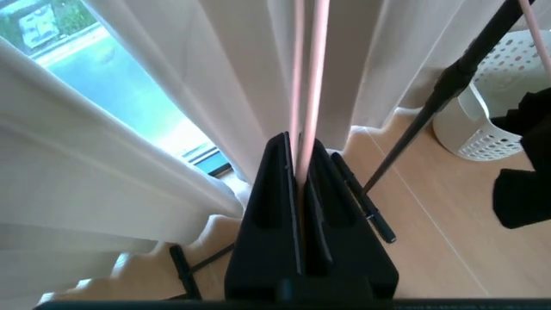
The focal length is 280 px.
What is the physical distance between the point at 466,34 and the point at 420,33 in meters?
0.223

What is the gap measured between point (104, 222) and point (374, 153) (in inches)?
38.49

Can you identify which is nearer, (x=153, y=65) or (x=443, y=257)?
(x=153, y=65)

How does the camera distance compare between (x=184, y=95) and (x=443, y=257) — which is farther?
(x=443, y=257)

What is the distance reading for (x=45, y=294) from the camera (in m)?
1.032

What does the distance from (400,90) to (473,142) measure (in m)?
0.314

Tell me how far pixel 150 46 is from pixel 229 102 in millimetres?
226

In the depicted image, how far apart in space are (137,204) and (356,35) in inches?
25.50

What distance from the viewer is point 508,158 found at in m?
1.085

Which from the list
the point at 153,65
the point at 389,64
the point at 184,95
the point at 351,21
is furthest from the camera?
the point at 389,64

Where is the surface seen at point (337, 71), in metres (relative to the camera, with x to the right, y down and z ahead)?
(0.150, -0.195, 0.657)

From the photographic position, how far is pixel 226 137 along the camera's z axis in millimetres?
583

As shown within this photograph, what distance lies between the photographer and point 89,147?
494mm

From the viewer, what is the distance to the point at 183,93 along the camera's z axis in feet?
1.356

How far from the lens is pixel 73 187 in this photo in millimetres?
529

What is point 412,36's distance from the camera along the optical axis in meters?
0.695

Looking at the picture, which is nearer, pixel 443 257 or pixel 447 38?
pixel 447 38

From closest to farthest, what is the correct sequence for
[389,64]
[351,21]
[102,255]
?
[351,21] → [389,64] → [102,255]

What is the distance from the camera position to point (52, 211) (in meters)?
0.510

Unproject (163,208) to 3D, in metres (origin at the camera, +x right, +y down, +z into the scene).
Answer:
(-0.323, 0.157, 0.826)

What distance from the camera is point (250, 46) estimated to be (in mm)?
448

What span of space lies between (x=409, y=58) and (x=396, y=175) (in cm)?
51.3

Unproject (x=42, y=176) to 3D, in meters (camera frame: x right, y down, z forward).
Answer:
(-0.385, 0.036, 0.467)
